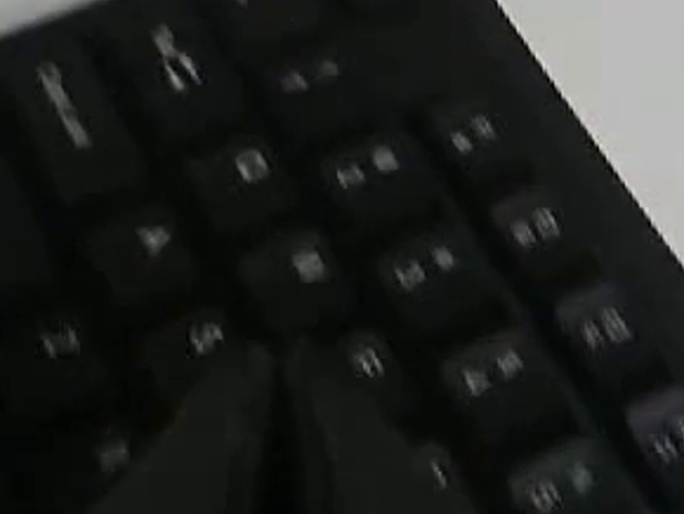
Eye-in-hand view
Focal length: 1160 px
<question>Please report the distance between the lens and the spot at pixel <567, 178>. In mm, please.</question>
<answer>190</answer>
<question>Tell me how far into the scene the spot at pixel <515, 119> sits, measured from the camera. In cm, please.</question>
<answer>19.3</answer>
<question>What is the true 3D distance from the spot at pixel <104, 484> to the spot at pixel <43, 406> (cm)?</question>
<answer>1.4</answer>
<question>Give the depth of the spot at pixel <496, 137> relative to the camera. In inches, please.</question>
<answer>7.5</answer>
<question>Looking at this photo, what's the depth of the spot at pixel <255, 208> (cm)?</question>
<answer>17.8</answer>
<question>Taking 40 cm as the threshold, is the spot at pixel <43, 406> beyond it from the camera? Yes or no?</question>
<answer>no</answer>
